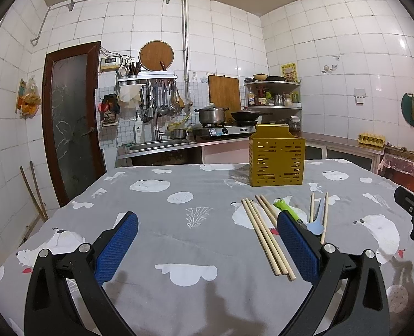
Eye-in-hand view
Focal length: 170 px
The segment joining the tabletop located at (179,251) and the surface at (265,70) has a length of 104in.
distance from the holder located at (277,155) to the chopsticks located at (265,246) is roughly 10in
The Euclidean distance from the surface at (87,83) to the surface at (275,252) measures 72in.
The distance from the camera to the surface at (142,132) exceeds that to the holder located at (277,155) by 42in.
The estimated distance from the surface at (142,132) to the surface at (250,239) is 59in.
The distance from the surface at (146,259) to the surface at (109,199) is 9in.
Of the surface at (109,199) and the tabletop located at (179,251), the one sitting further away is the surface at (109,199).
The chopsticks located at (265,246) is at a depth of 9in.
